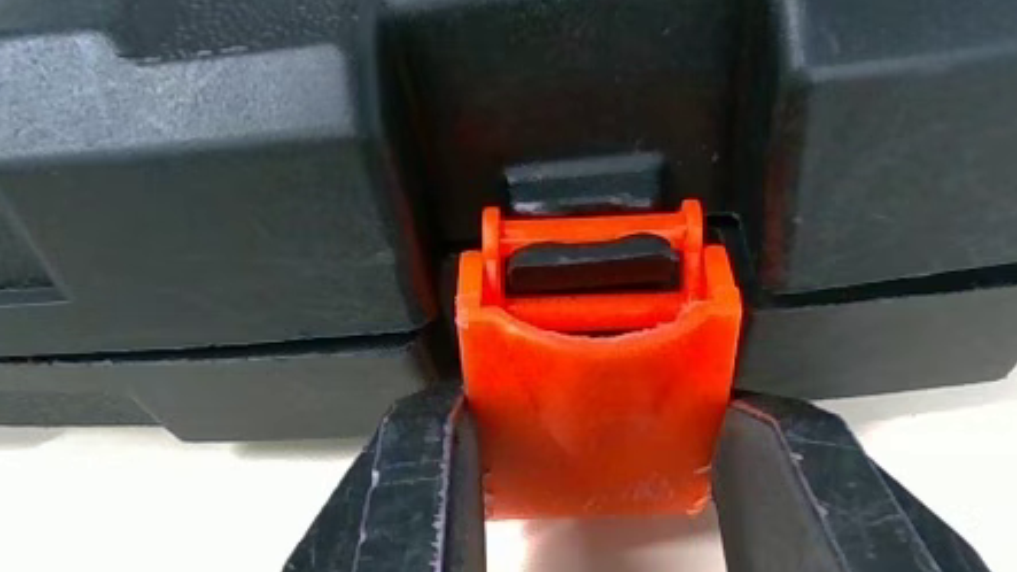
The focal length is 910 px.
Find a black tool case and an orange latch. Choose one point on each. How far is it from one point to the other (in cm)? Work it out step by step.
Black tool case: pixel (269, 49), depth ≈ 8.3 cm
Orange latch: pixel (598, 382), depth ≈ 9.6 cm
Difference across the image ≈ 4.3 cm
Depth difference = 9.6 − 8.3 = 1.3 cm
Straight-line distance = √(difference across the image² + depth difference²) = √(4.3² + 1.3²) = 4.5 cm
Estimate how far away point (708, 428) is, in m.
0.105
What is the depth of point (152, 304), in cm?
9.8
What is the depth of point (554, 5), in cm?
8.3
